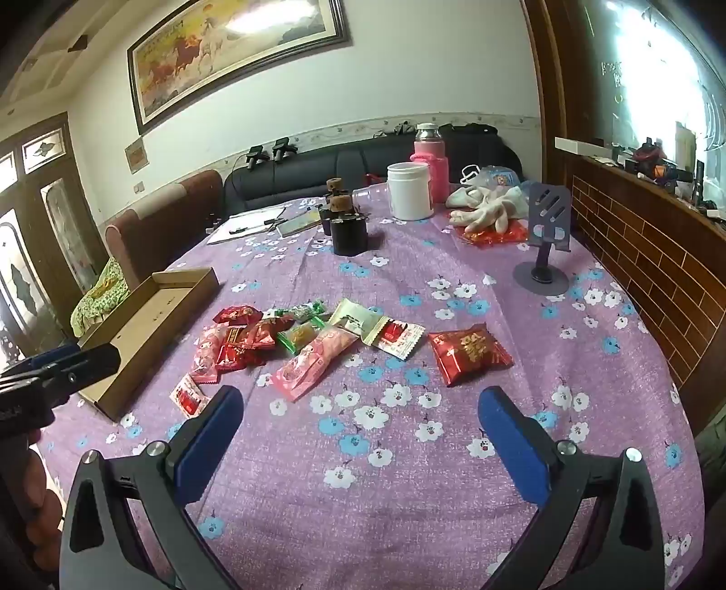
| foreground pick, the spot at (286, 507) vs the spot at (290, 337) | The spot at (286, 507). |
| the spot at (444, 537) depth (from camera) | 12 cm. |
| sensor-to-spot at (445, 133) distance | 133 cm. |
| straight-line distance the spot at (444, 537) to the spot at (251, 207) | 182 cm. |
